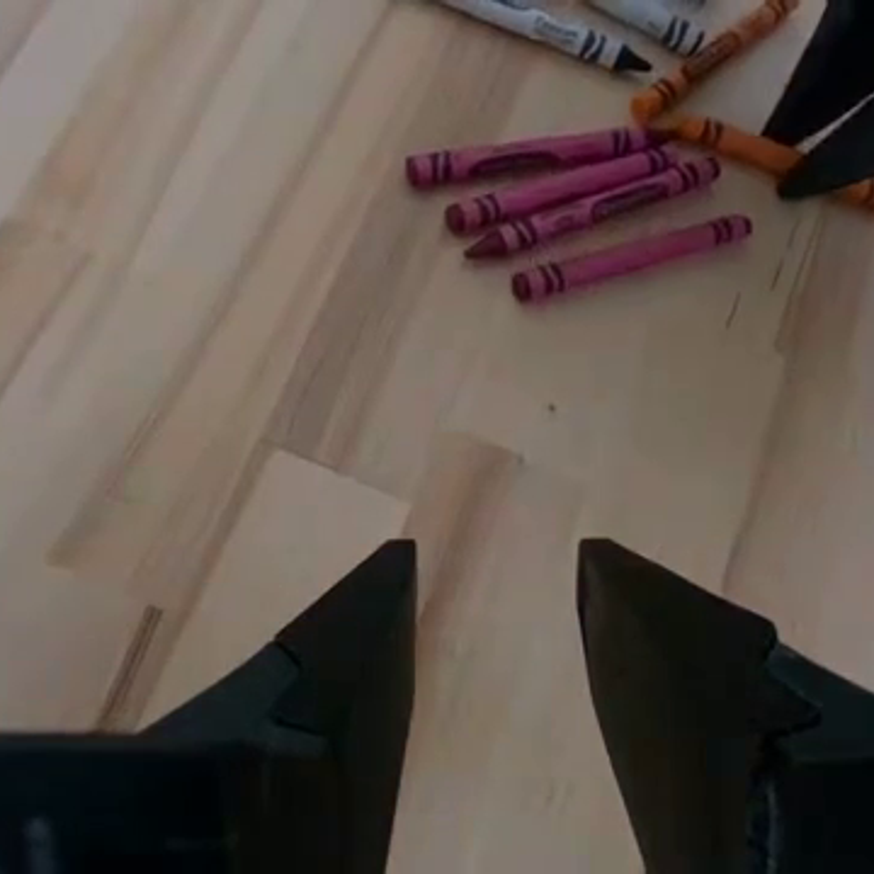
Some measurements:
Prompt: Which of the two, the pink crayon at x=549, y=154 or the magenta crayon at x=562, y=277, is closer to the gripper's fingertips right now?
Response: the magenta crayon

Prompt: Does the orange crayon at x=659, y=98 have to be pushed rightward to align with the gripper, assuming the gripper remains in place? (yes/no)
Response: no

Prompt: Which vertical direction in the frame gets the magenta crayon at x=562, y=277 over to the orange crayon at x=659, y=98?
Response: up

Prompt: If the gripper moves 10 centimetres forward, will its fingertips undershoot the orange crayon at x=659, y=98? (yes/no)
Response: yes

